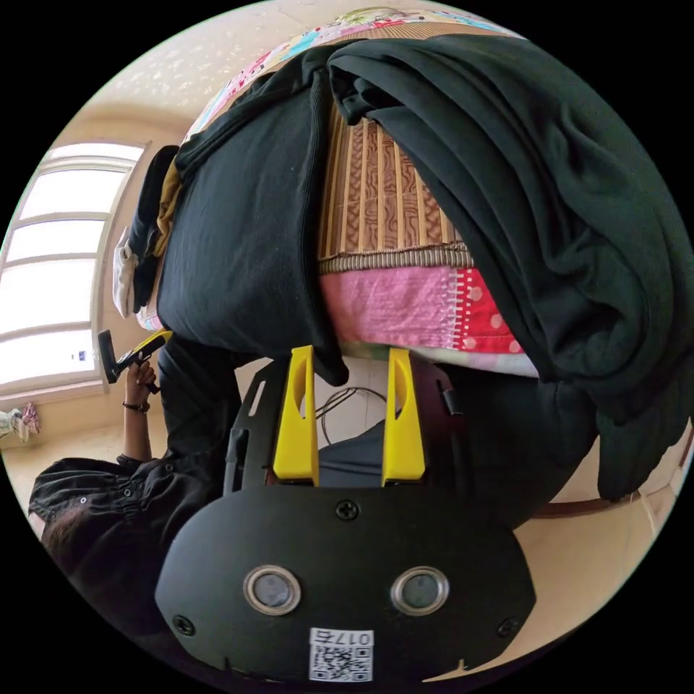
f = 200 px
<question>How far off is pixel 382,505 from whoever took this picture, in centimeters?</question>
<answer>4.5 cm.</answer>
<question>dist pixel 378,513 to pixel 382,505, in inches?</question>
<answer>0.1 in.</answer>
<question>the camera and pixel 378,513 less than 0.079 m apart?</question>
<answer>Yes.</answer>
